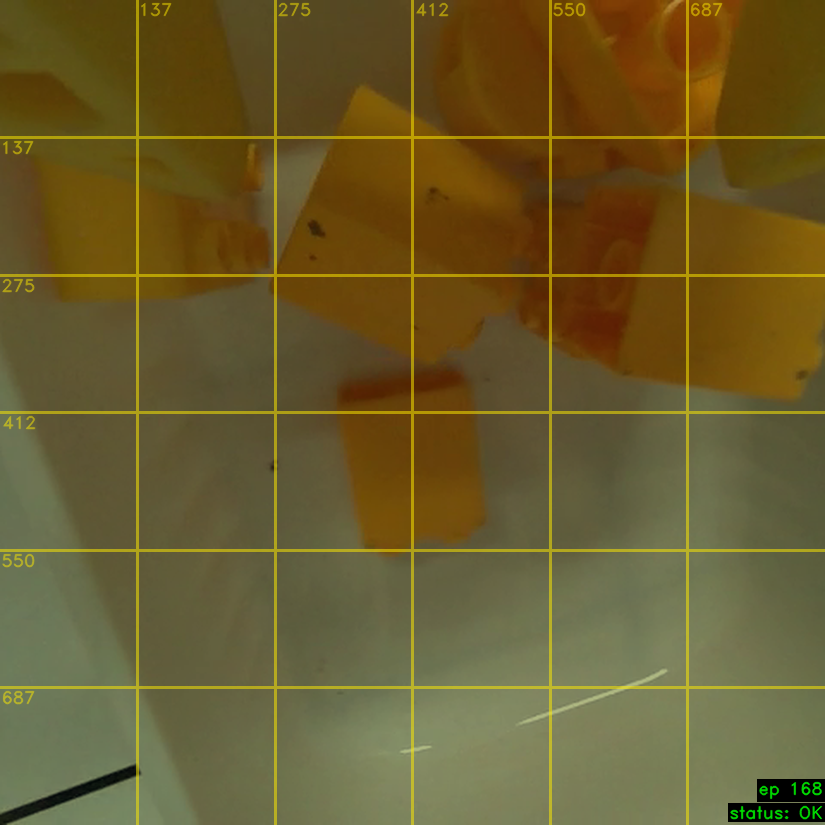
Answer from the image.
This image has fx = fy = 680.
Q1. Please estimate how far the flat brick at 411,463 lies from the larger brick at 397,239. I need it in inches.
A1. 2.3 inches

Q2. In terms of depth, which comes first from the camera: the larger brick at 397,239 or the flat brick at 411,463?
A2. the larger brick

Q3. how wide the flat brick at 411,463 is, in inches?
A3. 1.2 inches

